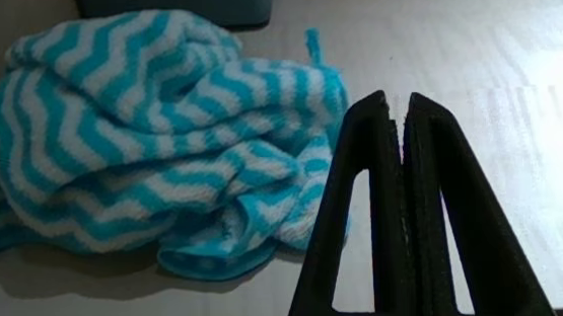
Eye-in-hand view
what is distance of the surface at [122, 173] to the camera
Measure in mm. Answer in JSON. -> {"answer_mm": 348}
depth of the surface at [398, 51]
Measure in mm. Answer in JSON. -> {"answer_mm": 533}
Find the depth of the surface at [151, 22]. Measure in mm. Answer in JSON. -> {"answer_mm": 361}
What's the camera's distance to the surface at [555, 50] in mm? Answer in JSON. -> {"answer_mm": 506}
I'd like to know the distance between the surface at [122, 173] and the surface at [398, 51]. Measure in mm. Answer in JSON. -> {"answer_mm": 273}
